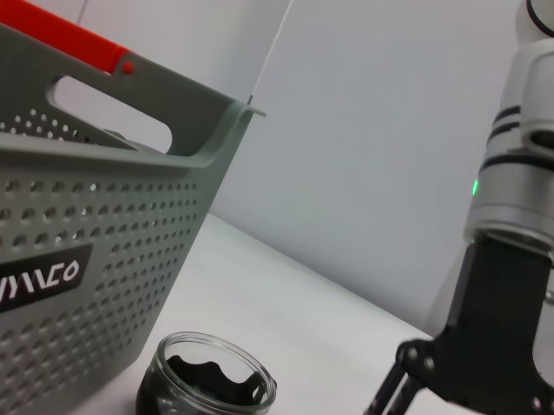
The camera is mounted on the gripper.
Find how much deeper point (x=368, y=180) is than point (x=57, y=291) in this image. 59.8 cm
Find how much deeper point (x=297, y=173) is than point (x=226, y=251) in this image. 12.8 cm
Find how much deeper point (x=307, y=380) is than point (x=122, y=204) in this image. 22.7 cm
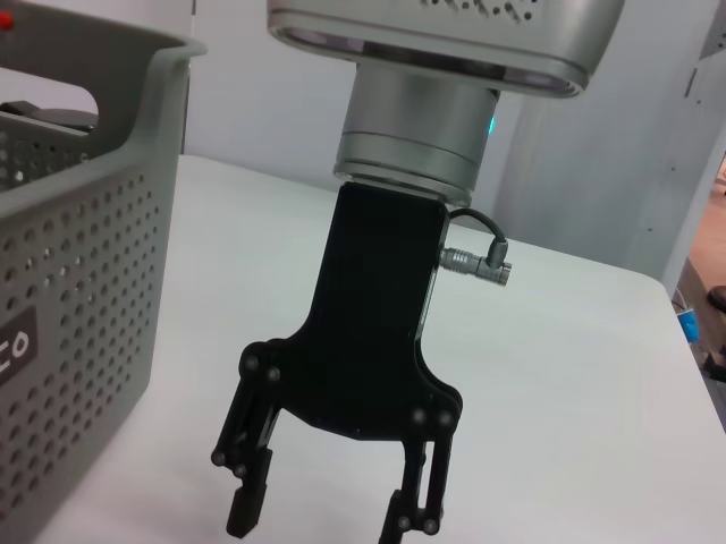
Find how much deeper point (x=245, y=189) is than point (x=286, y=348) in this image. 52.2 cm
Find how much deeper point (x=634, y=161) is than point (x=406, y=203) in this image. 66.1 cm
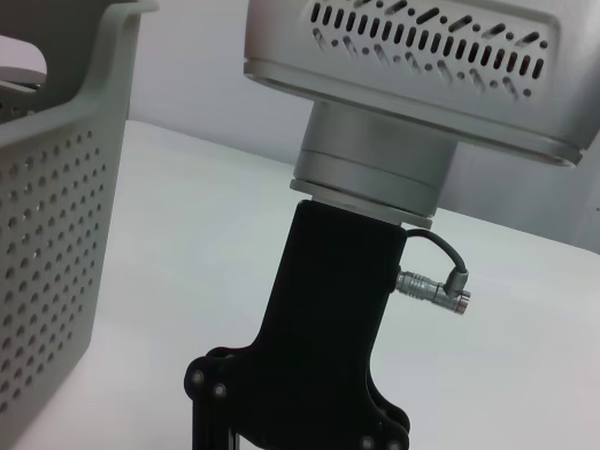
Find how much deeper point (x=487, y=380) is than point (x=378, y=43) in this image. 27.6 cm
